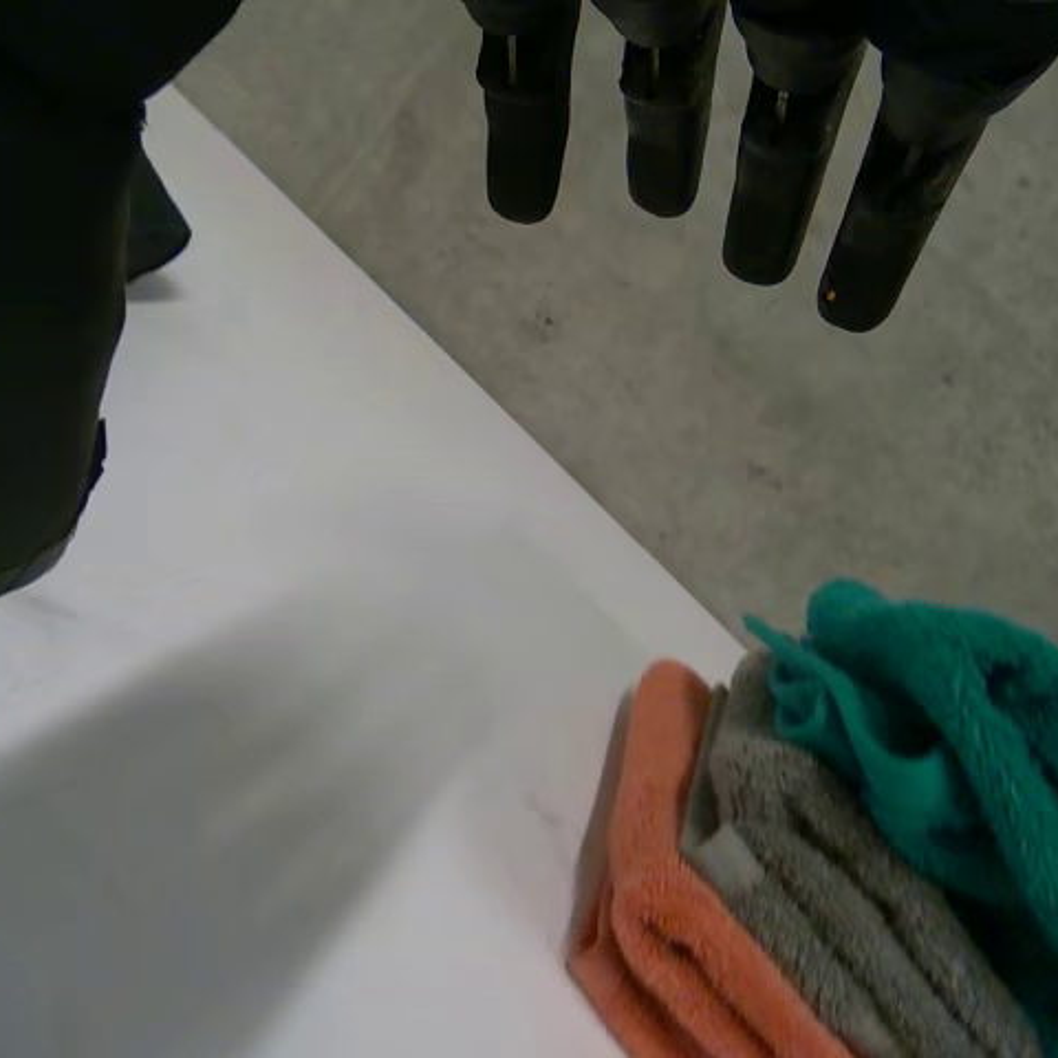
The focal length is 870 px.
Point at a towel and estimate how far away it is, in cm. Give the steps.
Pixel: (860, 931)
Edges: (766, 946), (893, 855)
Span in the image = sqrt((893 - 766)^2 + (946 - 855)^2) = 156 px
True span ≈ 4.8 cm
Depth = focal length * true span / span in the image = 870 * 4.8 / 156 = 26.8 cm
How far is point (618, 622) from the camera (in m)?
0.548
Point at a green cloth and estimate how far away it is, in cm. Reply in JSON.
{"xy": [964, 726], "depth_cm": 23.9}
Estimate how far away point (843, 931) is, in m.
0.266
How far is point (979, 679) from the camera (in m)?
0.241
